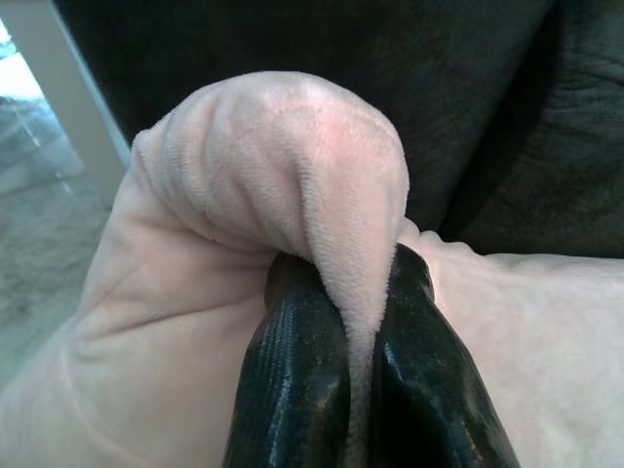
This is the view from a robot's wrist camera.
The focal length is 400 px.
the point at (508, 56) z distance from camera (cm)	18
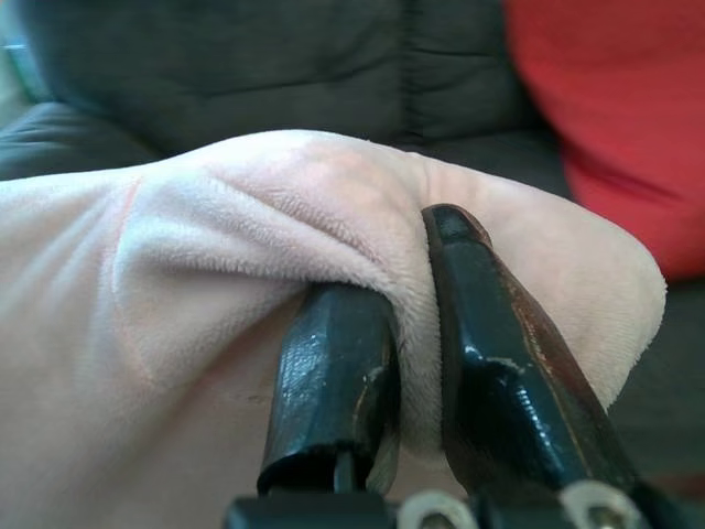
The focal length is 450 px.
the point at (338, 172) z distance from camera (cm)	8
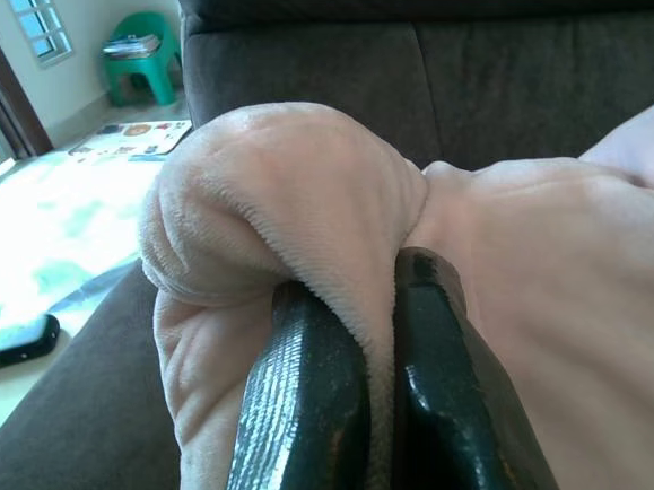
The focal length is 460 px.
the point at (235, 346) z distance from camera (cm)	11
